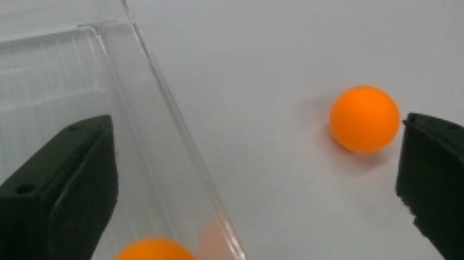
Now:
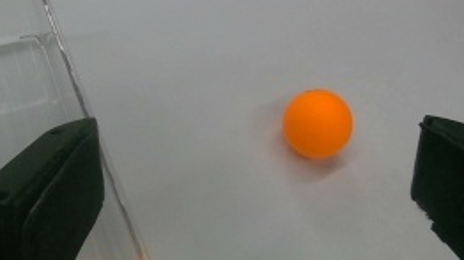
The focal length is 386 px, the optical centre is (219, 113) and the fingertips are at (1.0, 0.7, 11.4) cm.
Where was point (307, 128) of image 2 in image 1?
[354, 123]
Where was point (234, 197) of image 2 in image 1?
[282, 185]
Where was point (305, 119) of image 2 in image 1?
[352, 114]
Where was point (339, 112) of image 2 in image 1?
[386, 109]
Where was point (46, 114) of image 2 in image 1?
[92, 101]
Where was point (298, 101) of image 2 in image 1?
[346, 97]
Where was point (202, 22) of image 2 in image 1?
[250, 18]
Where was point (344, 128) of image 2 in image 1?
[390, 125]
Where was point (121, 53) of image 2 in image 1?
[172, 45]
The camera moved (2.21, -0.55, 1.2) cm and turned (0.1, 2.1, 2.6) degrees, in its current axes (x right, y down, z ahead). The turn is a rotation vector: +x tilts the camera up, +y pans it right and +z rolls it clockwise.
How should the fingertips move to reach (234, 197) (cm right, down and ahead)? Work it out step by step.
In image 1: (282, 185)
Lens distortion: small
With the camera's turn undone = (282, 185) rotated by (-0.1, -2.1, -2.6) degrees = (271, 183)
Shift in x = 271 − 234 = 37 px
Pixels from centre = 271 − 219 = 52 px
Depth = (focal length × move right − pixels from centre × move ahead) ÷ shift = (386 × 2.21 − 52 × 1.2) ÷ 37 = (853.06 − 62.4) ÷ 37 = 790.66 ÷ 37 = 21.4 cm
Right of the camera = (x − centre x) × depth ÷ focal length = (234 − 219) × 21.4 ÷ 386 = 0.8 cm
Down from the camera = (y − centre y) × depth ÷ focal length = (197 − 113) × 21.4 ÷ 386 = 4.7 cm
Offset = (right, down, depth) − fingertips = (0.8, 4.7, 21.4) − (1.0, 0.7, 11.4) = (-0.2, 4.0, 10.0) cm
Is that point where the fingertips would close? no
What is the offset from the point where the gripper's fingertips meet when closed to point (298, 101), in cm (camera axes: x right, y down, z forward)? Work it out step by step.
In image 1: (346, 97)
Lens distortion: small
With the camera's turn undone = (346, 97) rotated by (-0.1, -2.1, -2.6) degrees = (330, 92)
Shift in x = 330 − 298 = 32 px
Pixels from centre = 330 − 219 = 111 px
Depth = (focal length × move right − pixels from centre × move ahead) ÷ shift = (386 × 2.21 − 111 × 1.2) ÷ 32 = (853.06 − 133.2) ÷ 32 = 719.86 ÷ 32 = 22.5 cm
Right of the camera = (x − centre x) × depth ÷ focal length = (298 − 219) × 22.5 ÷ 386 = 4.6 cm
Down from the camera = (y − centre y) × depth ÷ focal length = (101 − 113) × 22.5 ÷ 386 = -0.7 cm
Offset = (right, down, depth) − fingertips = (4.6, -0.7, 22.5) − (1.0, 0.7, 11.4) = (3.6, -1.4, 11.1) cm
Is that point where the fingertips would close? no
